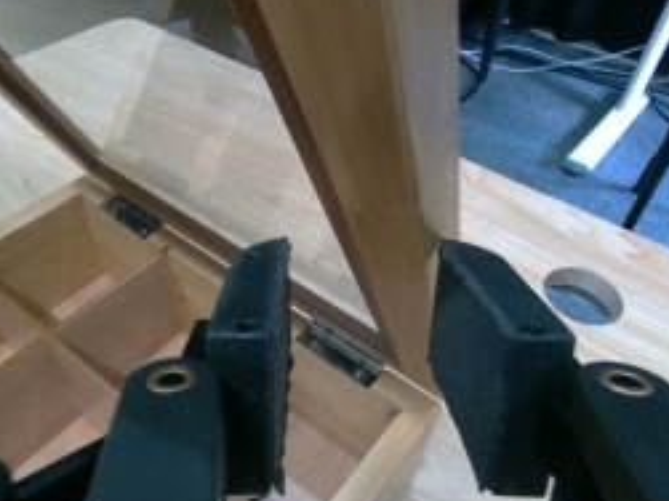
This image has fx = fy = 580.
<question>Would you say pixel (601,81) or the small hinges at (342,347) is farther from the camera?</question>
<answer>Pixel (601,81)</answer>
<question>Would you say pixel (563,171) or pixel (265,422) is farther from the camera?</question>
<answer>Pixel (563,171)</answer>
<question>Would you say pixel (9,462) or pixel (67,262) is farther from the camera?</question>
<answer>Pixel (67,262)</answer>
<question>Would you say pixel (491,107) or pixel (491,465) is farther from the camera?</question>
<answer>Pixel (491,107)</answer>
